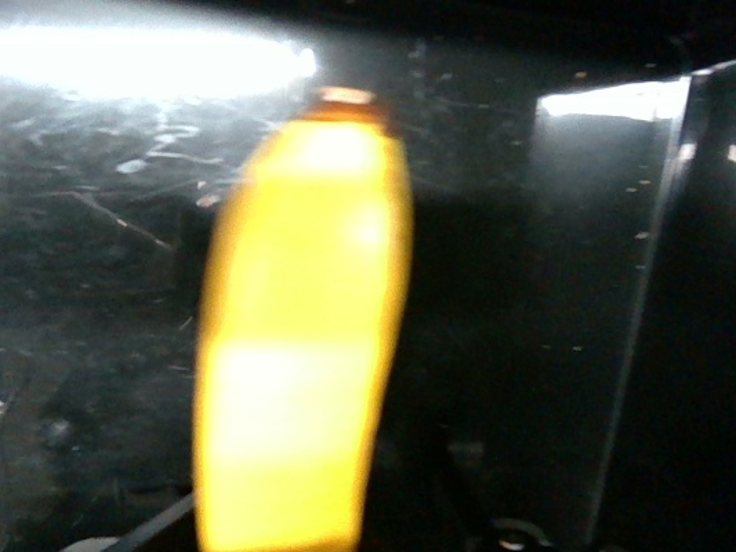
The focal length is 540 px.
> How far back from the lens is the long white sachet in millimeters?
no long white sachet in this image
> Tell me how far into the scene the banana sits, measured from the camera. (Unit: millimeters)
108 mm
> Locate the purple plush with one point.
not visible
